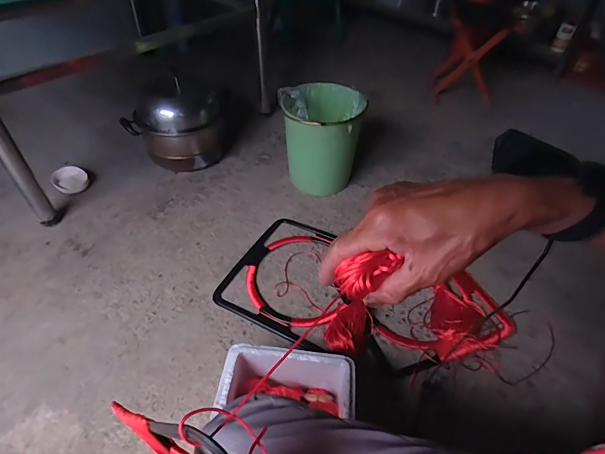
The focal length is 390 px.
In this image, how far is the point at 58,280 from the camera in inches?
37.89

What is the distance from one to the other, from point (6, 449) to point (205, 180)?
0.823 metres

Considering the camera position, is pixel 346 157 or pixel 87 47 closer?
pixel 346 157

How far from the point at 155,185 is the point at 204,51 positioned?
2.827ft

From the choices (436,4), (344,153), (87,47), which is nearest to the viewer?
(344,153)

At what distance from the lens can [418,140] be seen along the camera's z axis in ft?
4.251

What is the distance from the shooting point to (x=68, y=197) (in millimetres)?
1184

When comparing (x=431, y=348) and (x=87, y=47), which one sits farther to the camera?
(x=87, y=47)

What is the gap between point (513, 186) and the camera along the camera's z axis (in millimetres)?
260

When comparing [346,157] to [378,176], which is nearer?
[346,157]

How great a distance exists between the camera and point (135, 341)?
85.2cm

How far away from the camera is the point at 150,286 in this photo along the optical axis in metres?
0.959

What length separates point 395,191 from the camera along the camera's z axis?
0.286m

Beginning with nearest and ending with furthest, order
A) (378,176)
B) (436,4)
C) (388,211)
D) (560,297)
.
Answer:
1. (388,211)
2. (560,297)
3. (378,176)
4. (436,4)

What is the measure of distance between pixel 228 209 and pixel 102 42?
1048mm

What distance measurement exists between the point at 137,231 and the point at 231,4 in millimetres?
876

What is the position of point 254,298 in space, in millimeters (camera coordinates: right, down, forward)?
(-113, 169, 924)

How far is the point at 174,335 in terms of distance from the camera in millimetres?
864

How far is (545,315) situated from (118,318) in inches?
39.37

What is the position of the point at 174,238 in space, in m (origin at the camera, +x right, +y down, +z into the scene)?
(-0.352, 0.031, 1.075)

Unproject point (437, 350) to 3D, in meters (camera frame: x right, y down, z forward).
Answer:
(0.288, 0.265, 0.836)

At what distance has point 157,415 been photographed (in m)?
0.740

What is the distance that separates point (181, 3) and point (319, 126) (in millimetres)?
1365
